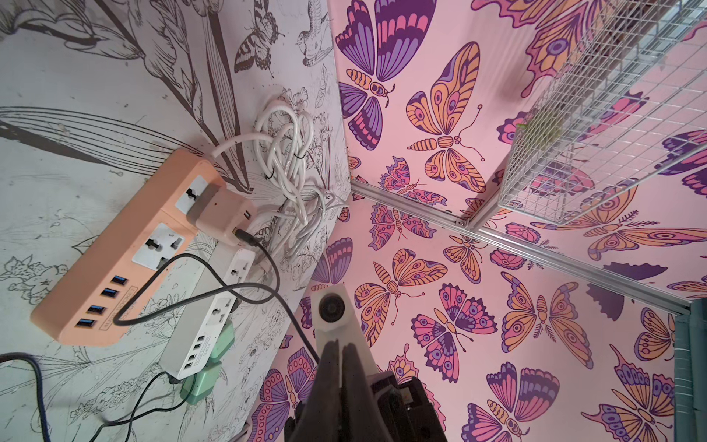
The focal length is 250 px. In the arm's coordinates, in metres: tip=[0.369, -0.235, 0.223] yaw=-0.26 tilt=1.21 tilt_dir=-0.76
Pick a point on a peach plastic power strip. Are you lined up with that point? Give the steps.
Peach plastic power strip: at (74, 314)
Where the gripper would land, going straight down: (13, 187)
Gap right in the image ≈ -0.040 m, after correcting for the viewing angle (in raw pixels, the point is right of the landing spot)
Gap up in the image ≈ -0.066 m
Image right, in the arm's axes = (cos(yaw), sin(yaw)) = (cos(-0.26), sin(-0.26)) = (0.966, -0.257)
Image up, in the arm's axes = (-sin(yaw), cos(yaw)) = (0.257, 0.966)
Move = gap right × image right + gap up × image up = -0.040 × (0.966, -0.257) + (-0.066) × (0.257, 0.966) = (-0.056, -0.053) m
Target = tip + move = (0.369, -0.235) + (-0.056, -0.053) = (0.313, -0.288) m
Distance to move = √((-0.056)² + (-0.053)²) = 0.077 m
Lined up (within 0.02 m)? 0.077 ≥ 0.02, so no
